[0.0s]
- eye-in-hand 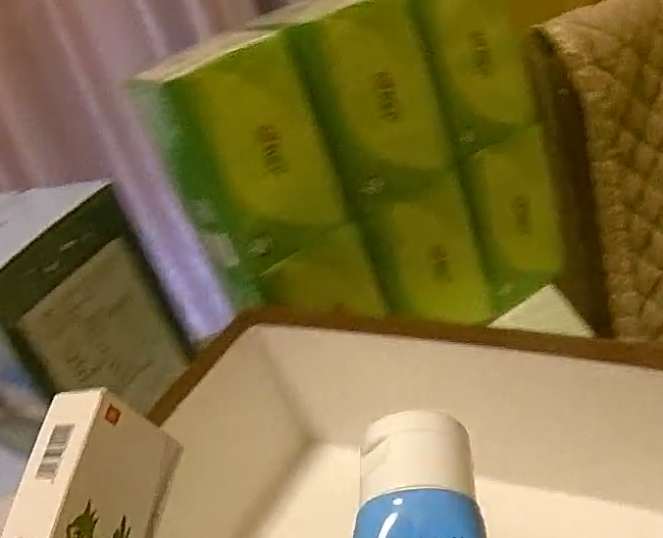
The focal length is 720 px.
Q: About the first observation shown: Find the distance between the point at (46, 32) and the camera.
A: 1.283 meters
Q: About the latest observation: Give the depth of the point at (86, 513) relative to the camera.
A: 0.189 meters
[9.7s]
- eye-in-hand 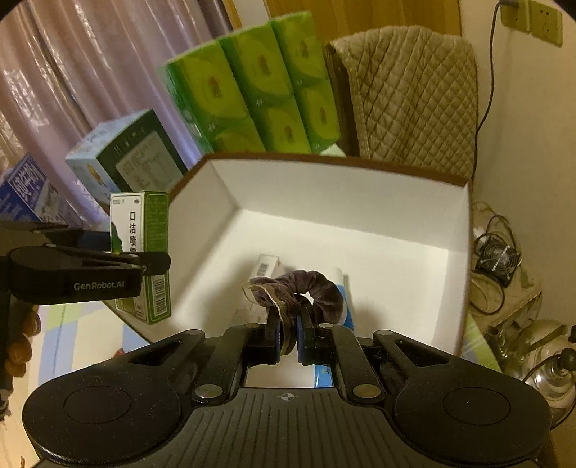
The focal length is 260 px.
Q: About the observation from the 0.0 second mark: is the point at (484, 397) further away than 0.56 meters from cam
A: no
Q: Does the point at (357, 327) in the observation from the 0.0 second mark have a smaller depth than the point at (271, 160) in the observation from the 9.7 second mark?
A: no
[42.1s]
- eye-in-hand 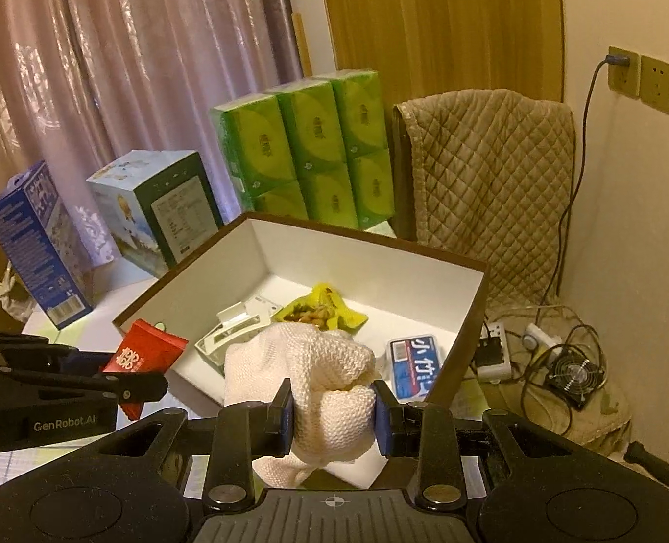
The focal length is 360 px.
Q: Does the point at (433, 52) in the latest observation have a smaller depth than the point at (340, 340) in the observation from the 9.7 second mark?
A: no
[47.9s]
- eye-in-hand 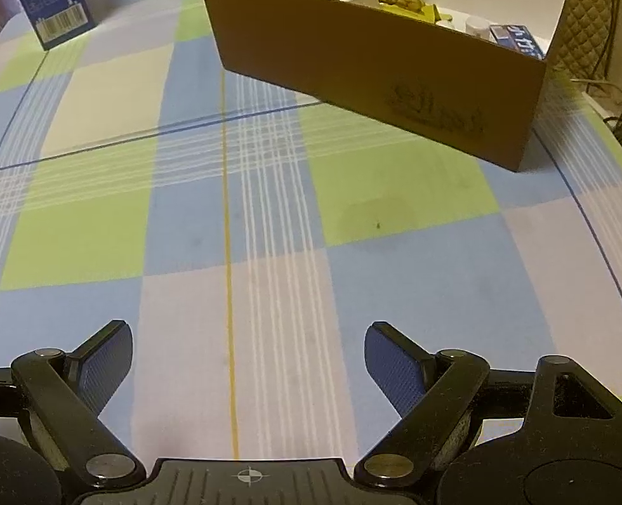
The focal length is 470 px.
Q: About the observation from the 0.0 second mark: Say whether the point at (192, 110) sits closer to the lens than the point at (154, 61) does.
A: yes
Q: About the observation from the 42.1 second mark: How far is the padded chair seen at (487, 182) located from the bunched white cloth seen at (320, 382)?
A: 0.664 meters
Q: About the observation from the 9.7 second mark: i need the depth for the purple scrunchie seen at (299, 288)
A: 0.137 meters
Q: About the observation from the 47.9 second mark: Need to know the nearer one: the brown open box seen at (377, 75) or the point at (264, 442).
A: the point at (264, 442)
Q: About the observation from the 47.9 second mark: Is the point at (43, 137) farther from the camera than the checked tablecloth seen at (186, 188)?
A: yes
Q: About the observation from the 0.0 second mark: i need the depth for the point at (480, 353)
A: 0.358 meters
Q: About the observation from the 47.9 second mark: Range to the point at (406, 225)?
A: 0.363 meters
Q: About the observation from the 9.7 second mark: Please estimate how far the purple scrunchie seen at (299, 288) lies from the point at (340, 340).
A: 0.055 meters
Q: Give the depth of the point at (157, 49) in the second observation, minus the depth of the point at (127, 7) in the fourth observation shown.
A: 0.244 meters
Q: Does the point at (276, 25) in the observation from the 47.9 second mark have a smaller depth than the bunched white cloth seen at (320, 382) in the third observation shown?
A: no
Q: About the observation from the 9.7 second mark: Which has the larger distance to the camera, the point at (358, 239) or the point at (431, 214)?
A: the point at (358, 239)
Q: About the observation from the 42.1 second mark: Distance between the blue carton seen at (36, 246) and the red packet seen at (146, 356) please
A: 0.475 meters
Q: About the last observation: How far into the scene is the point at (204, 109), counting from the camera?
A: 0.465 meters
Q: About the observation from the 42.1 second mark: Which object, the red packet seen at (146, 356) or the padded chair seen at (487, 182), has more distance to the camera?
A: the padded chair
